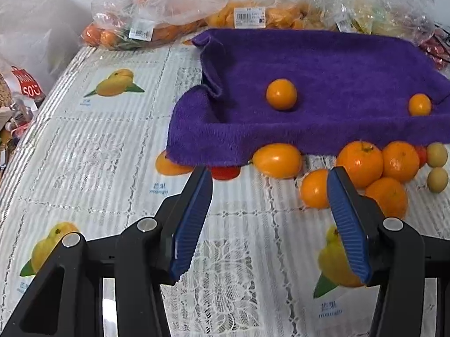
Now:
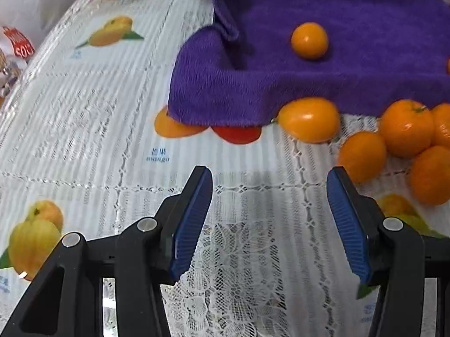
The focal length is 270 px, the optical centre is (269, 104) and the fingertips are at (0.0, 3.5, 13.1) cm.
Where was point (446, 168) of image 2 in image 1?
[390, 197]
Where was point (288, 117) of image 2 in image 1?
[261, 159]
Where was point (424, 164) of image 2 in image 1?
[372, 194]
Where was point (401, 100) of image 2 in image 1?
[353, 141]
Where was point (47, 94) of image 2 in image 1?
[62, 135]
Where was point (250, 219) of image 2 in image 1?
[231, 237]
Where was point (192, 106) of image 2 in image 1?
[185, 151]
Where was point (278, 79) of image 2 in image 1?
[251, 130]
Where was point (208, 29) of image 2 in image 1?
[197, 89]
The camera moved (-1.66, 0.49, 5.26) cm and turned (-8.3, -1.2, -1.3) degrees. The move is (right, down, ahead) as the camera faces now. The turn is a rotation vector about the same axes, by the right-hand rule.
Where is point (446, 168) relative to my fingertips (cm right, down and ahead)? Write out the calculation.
Same point in image 1: (390, 197)
Lens distortion: too large to triangulate
Depth ≈ 14.6 cm
Right of the camera ≈ 11.6 cm
Down from the camera ≈ 4.2 cm
From the fingertips = (right, down, depth) - fingertips = (11.6, 4.2, 14.6) - (0.0, 3.5, 13.1) = (11.6, 0.7, 1.5) cm
Between the fingers? no
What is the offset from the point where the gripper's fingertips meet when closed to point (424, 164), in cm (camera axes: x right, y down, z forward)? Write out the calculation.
Same point in image 1: (372, 194)
Lens distortion: too large to triangulate
Depth ≈ 15.4 cm
Right of the camera ≈ 10.2 cm
Down from the camera ≈ 4.0 cm
From the fingertips = (right, down, depth) - fingertips = (10.2, 4.0, 15.4) - (0.0, 3.5, 13.1) = (10.2, 0.5, 2.3) cm
Between the fingers? no
